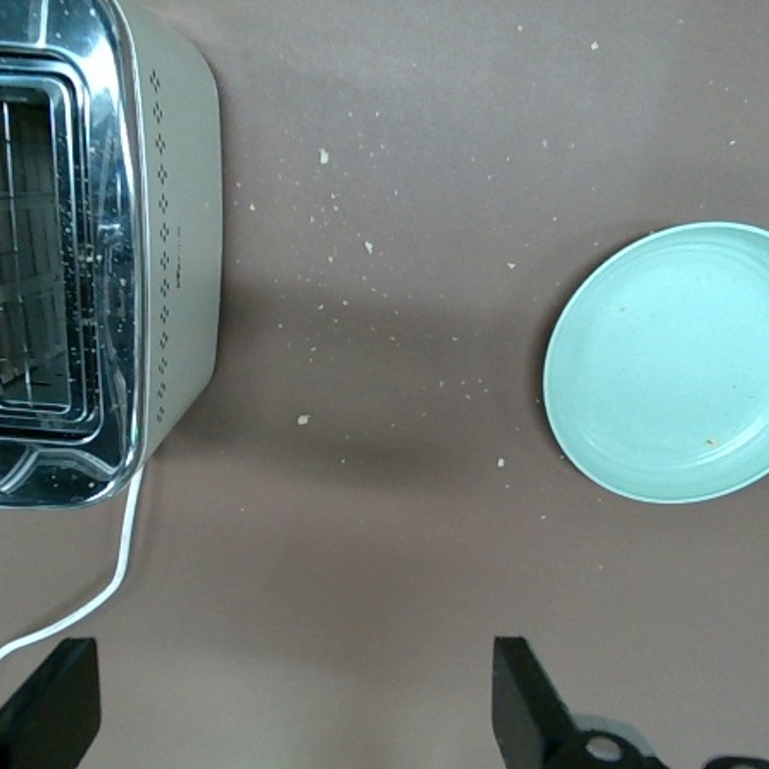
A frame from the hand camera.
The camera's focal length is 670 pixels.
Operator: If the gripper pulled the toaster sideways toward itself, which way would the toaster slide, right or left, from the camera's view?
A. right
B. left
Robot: A.
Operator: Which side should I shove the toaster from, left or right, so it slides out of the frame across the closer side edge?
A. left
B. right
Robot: B.
